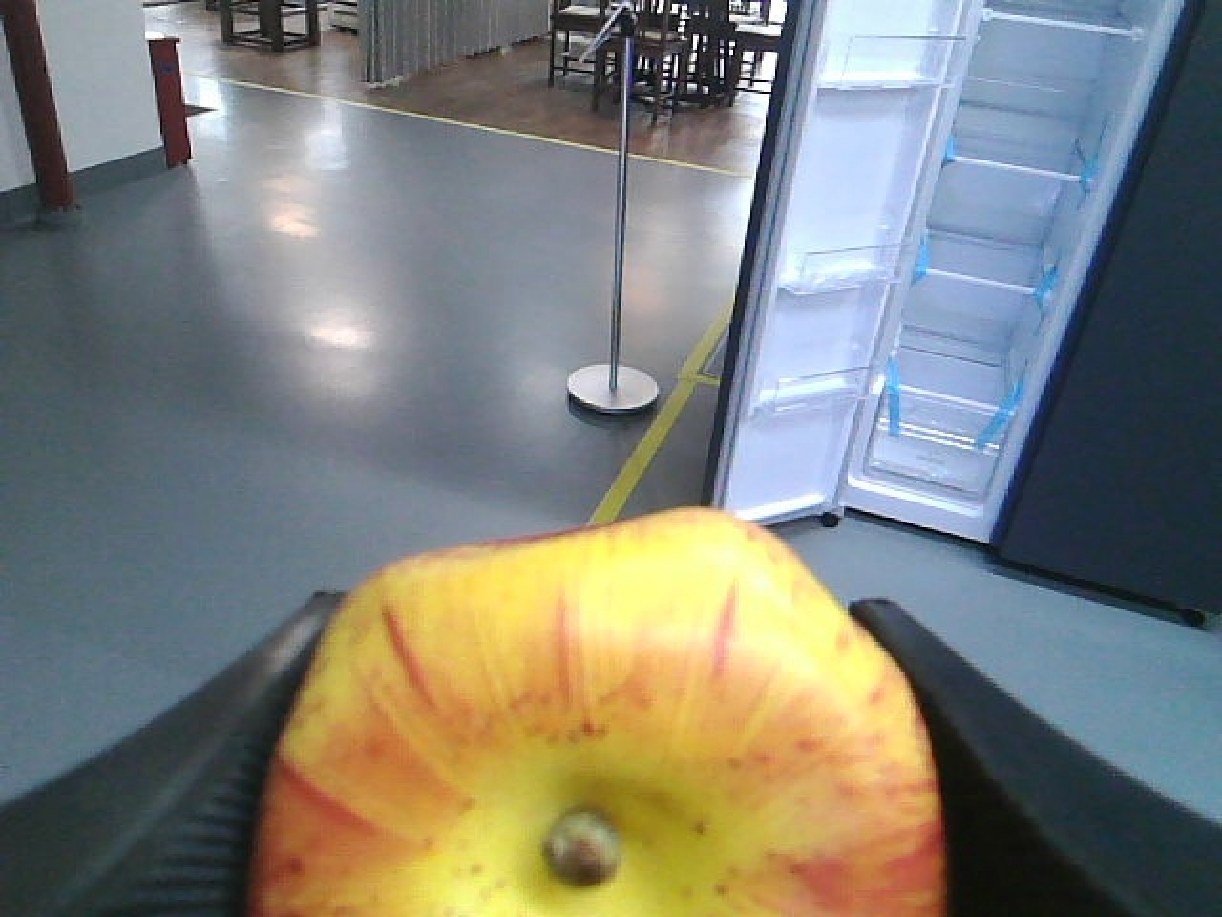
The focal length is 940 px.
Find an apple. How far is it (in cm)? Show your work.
Pixel: (631, 717)
Endpoints: (291, 713), (917, 713)
Size in pixels = 917 − 291 = 626 px
True size ≈ 6.0 cm
Distance from the camera = focal length × true size / size in pixels = 940 × 6.0 / 626 = 9.0 cm
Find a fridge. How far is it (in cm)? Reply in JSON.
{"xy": [875, 354], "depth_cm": 202.0}
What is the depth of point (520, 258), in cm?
373.5
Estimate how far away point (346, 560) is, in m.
2.041
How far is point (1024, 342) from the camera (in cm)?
225.8
